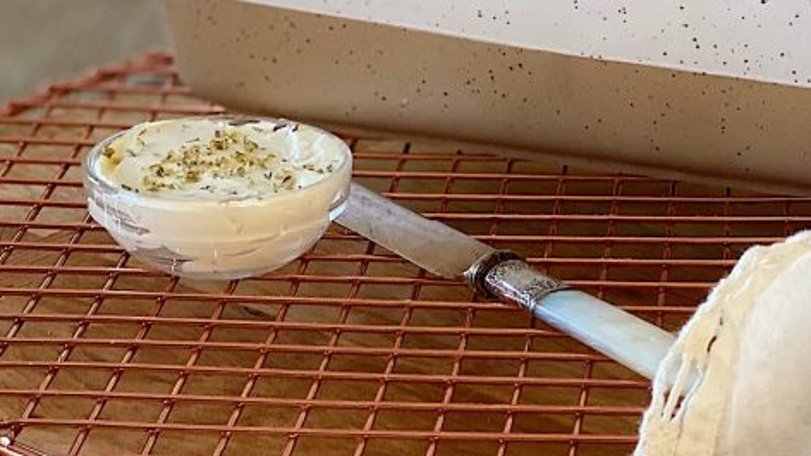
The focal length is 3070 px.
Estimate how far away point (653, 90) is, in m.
0.771
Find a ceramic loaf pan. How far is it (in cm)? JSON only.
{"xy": [593, 6], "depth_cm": 76.4}
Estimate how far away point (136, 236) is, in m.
0.716
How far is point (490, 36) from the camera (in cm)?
78.2
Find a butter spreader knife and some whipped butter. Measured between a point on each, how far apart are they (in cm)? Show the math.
Butter spreader knife: at (506, 279), depth ~ 70.3 cm
Whipped butter: at (217, 193), depth ~ 71.8 cm
Gap across the image ~ 7.0 cm
Depth gap = 71.8 - 70.3 = 1.5 cm
Straight-line distance = sqrt(gap across the image**2 + depth gap**2) = sqrt(7.0**2 + 1.5**2) = 7.2 cm
